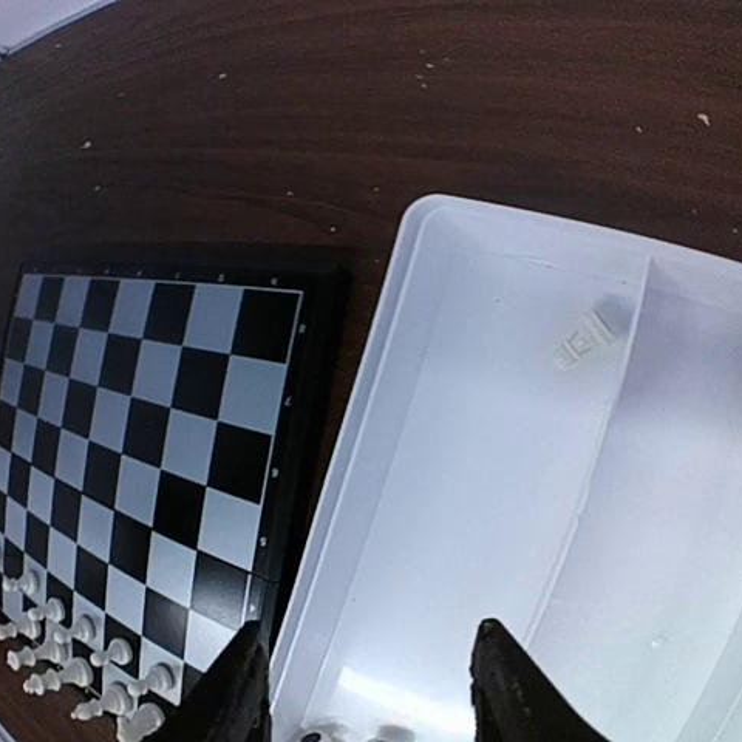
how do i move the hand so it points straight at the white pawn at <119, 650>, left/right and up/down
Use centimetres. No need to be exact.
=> left by 14 centimetres / down by 15 centimetres
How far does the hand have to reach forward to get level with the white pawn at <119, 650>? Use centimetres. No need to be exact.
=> 9 centimetres
